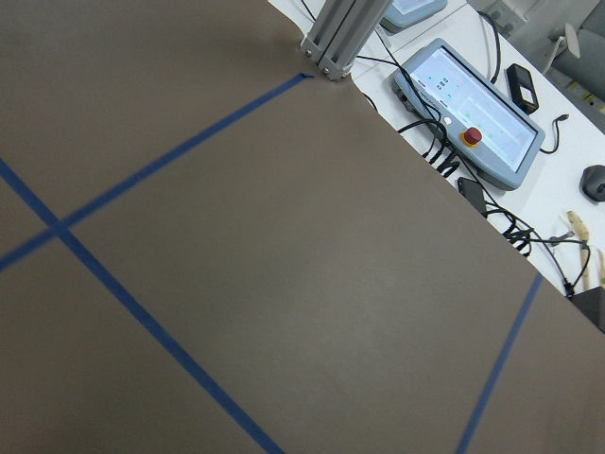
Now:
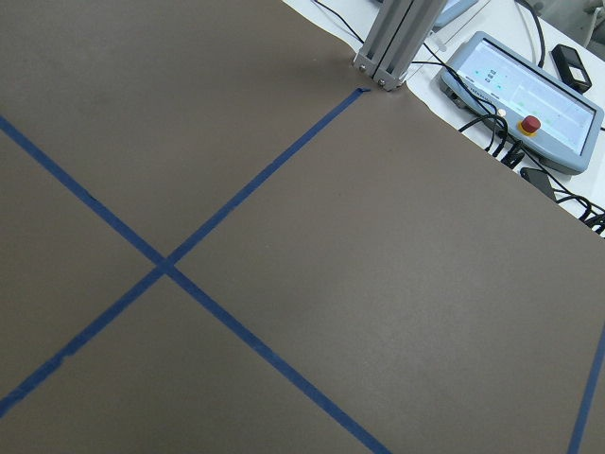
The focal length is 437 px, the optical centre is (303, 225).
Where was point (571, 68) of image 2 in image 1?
[522, 88]
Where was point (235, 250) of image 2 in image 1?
[140, 220]
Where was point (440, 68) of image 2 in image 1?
[395, 68]
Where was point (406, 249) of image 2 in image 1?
[323, 240]
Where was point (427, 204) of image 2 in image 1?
[353, 199]
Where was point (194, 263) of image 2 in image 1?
[91, 229]
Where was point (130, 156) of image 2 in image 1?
[38, 107]
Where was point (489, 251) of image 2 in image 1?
[407, 252]
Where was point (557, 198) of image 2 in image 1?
[486, 210]
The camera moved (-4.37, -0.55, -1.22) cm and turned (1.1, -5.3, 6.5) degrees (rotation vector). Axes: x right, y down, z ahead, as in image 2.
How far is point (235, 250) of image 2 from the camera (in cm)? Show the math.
Same point in image 1: (140, 220)
Lens distortion: small
With the camera's turn undone = (140, 220) rotated by (-1.1, 5.3, -6.5) degrees = (185, 244)
Shift in x = 185 − 235 = -50 px
Pixels from centre = 185 − 303 = -118 px
Depth = (focal length × move right − pixels from centre × move ahead) / shift = (437 × (-4.37) − (-118) × (-1.22)) / (-50) = (-1909.69 − 143.96) / (-50) = -2053.65 / (-50) = 41.1 cm
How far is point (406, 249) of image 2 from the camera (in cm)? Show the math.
Same point in image 1: (323, 240)
Lens distortion: small
With the camera's turn undone = (323, 240) rotated by (-1.1, 5.3, -6.5) degrees = (366, 244)
Shift in x = 366 − 406 = -40 px
Pixels from centre = 366 − 303 = 63 px
Depth = (focal length × move right − pixels from centre × move ahead) / shift = (437 × (-4.37) − 63 × (-1.22)) / (-40) = (-1909.69 − (-76.86)) / (-40) = -1832.83 / (-40) = 45.8 cm
